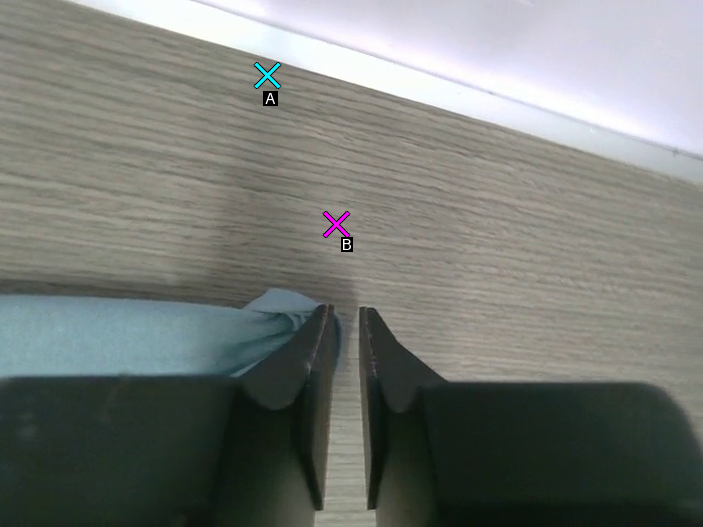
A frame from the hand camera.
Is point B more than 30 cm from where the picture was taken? No.
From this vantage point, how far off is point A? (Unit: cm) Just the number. 15.1
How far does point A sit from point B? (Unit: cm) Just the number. 5.8
